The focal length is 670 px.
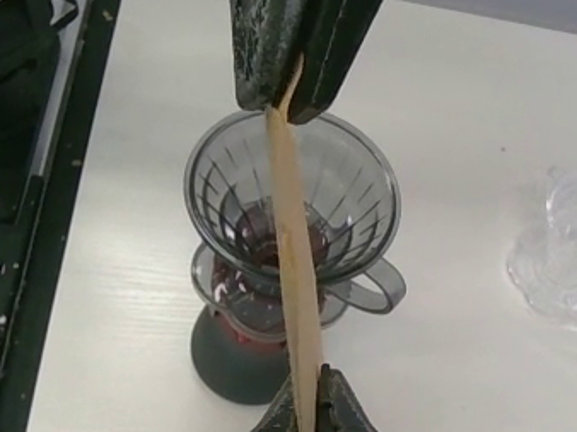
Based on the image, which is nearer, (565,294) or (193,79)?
(565,294)

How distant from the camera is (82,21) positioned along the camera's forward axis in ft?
2.15

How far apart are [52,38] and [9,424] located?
0.27 m

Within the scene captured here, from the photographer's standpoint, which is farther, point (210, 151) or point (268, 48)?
point (210, 151)

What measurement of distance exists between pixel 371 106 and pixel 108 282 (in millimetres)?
301

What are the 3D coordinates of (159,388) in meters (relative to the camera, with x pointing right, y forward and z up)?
(-0.092, 0.473, -0.123)

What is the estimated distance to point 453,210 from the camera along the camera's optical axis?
1.981 ft

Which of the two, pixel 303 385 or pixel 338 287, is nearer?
pixel 303 385

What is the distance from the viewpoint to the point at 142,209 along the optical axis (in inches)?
21.81

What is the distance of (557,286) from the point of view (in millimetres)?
573

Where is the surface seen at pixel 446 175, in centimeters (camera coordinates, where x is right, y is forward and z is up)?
(14.8, 62.5, 3.7)

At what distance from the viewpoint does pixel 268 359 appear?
45.5 centimetres

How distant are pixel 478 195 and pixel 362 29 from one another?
0.54m

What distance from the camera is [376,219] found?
1.116ft

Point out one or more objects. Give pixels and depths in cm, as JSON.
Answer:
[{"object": "dripper", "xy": [369, 188], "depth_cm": 35.1}]

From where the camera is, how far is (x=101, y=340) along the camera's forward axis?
487 millimetres

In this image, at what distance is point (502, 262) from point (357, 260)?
30.6 cm

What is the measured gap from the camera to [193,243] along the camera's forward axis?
0.54 metres
